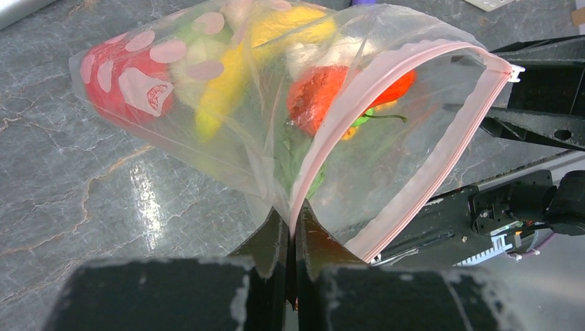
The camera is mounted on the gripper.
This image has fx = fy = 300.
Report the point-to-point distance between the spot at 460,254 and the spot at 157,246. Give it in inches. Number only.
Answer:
17.9
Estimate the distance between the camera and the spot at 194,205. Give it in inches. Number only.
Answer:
14.0
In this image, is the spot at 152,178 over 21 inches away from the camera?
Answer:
No
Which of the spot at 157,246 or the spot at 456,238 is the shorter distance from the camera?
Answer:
spot at 157,246
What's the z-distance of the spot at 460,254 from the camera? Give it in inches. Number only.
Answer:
19.1
